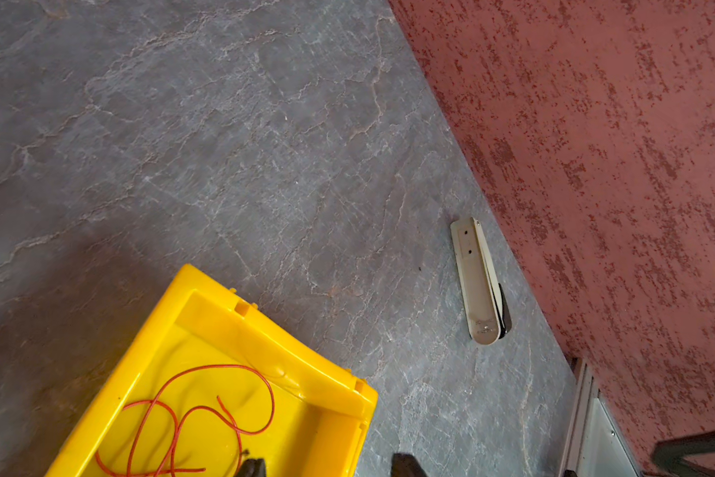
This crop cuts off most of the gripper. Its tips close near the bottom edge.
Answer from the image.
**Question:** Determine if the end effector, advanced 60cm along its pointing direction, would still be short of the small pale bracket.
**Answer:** Nope

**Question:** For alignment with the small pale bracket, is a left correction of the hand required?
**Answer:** Nope

